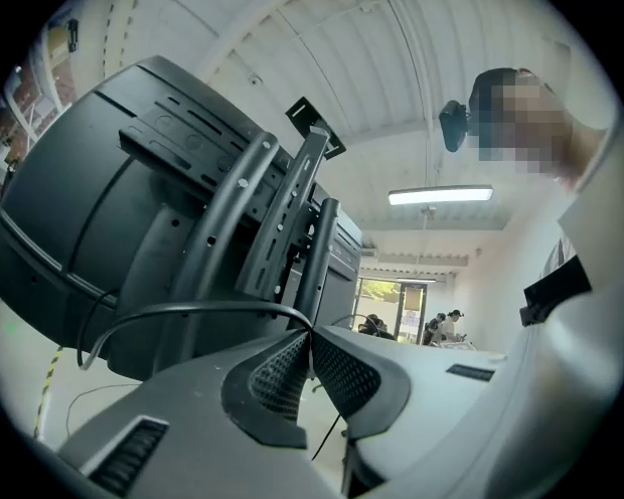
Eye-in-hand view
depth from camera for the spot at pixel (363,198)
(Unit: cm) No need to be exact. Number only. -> 240
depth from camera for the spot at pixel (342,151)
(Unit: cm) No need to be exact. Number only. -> 55
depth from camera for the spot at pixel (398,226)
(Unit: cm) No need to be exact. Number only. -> 263
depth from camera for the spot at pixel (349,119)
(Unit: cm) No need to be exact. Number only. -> 127
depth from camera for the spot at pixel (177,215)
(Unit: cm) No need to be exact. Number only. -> 21
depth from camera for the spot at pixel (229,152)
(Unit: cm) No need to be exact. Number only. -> 23
